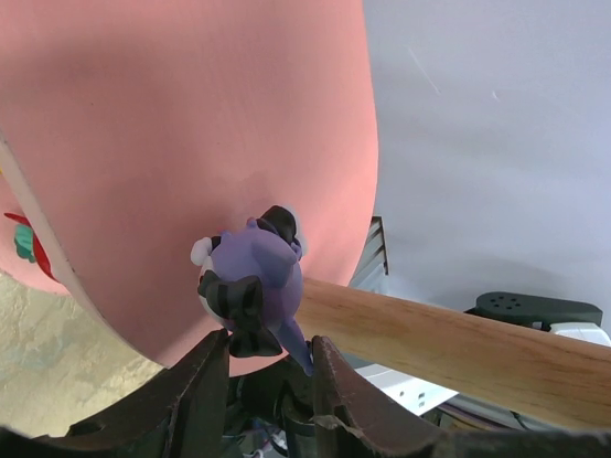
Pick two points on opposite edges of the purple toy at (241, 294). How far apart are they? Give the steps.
Actual size ≈ 3.3 cm
Endpoints: (200, 298), (302, 289)
Size in pixels = √((302 - 200)² + (298 - 289)²) = 102 px
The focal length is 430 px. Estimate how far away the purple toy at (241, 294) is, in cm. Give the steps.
Distance = focal length · actual size / size in pixels = 430 · 3.3 / 102 = 13.9 cm
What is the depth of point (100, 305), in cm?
13.5
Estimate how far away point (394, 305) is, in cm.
18.0
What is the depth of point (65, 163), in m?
0.120
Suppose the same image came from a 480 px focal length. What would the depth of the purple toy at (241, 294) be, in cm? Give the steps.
Distance = focal length · actual size / size in pixels = 480 · 3.3 / 102 = 15.5 cm
